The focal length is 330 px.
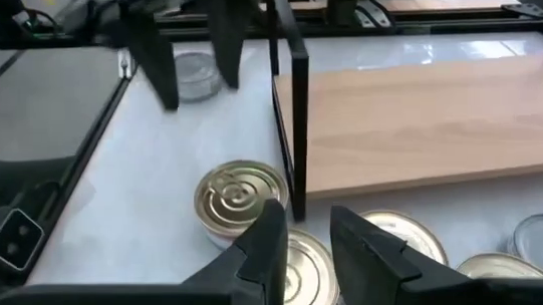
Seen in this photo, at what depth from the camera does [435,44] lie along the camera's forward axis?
565mm

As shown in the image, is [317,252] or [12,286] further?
[12,286]

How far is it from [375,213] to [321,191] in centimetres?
5.3

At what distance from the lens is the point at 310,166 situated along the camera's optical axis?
1.052 feet

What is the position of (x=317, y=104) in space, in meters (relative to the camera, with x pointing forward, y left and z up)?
(0.390, -0.056, 0.057)

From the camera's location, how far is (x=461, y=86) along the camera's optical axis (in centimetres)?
40.3

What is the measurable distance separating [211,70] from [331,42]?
23.9 centimetres

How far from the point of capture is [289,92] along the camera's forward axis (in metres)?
0.405

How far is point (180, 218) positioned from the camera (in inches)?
13.00

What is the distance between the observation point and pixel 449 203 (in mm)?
327

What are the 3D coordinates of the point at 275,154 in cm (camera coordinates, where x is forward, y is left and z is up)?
(39.1, -0.5, -0.2)

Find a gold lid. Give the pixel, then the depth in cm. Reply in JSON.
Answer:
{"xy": [298, 274], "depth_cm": 23.5}

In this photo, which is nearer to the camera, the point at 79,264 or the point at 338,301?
the point at 338,301

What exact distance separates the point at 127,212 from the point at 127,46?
0.174 m

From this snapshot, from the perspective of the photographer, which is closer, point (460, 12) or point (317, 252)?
point (317, 252)

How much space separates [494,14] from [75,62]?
816 mm

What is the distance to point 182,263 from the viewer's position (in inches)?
11.56

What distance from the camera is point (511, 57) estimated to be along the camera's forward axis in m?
0.444
